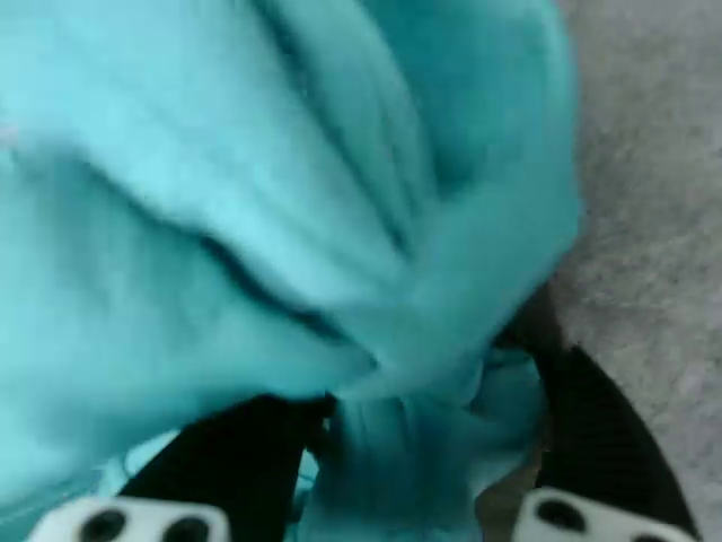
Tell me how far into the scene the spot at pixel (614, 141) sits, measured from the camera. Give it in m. Its depth is about 0.103 m.
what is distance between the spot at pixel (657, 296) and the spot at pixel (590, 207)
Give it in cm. Straight line: 3.0 cm.
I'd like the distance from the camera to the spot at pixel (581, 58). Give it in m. That's 0.095 m.
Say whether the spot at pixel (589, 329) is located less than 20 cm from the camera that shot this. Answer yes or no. yes
